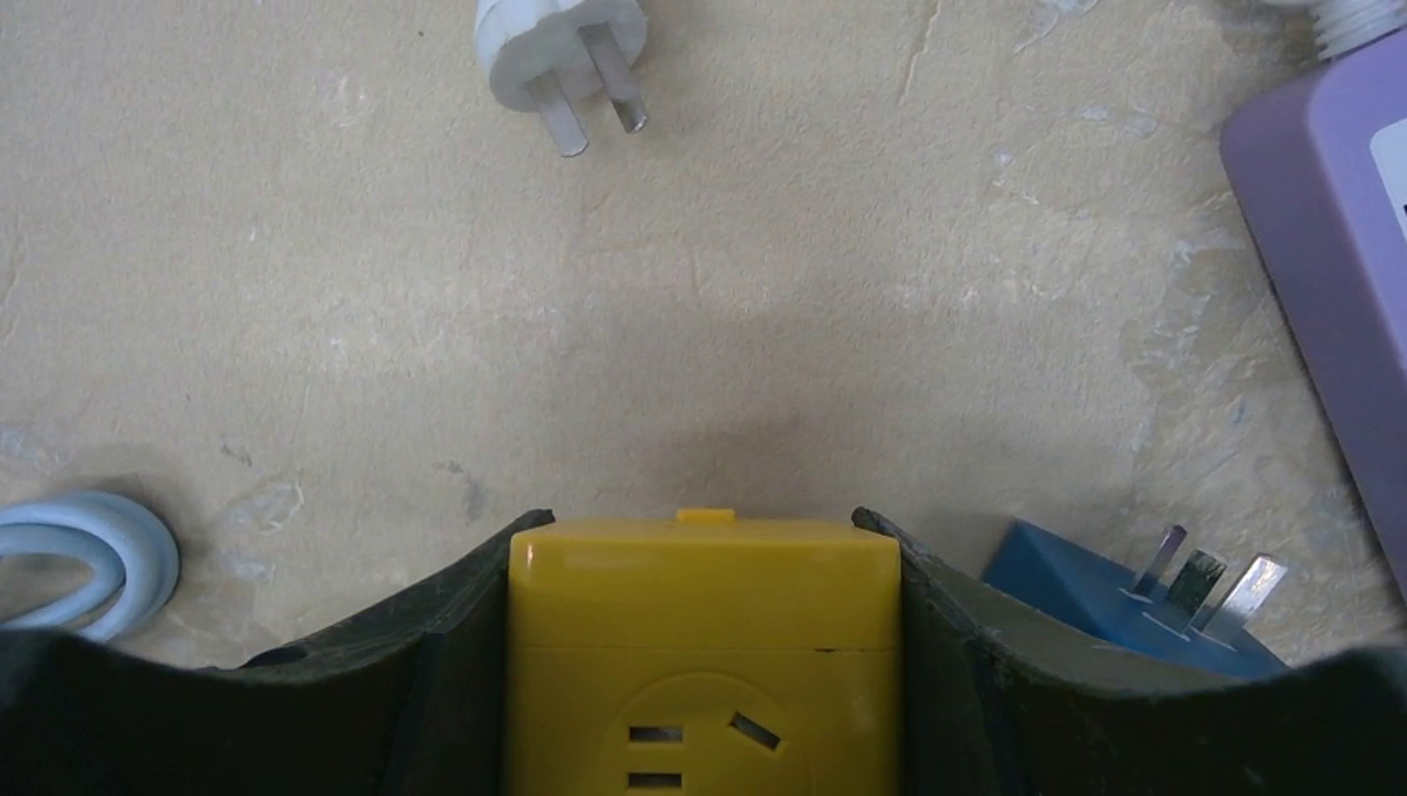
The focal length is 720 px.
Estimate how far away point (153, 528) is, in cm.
20.3
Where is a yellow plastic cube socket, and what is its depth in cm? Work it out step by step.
Location: (705, 622)
Edges: (508, 652), (898, 652)
Size in the image = 898 - 508 = 390 px
Physical size ≈ 5.5 cm
Distance from the camera = focal length × physical size / size in the image = 720 × 5.5 / 390 = 10.2 cm
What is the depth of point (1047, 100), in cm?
15.9
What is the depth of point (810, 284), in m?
0.174
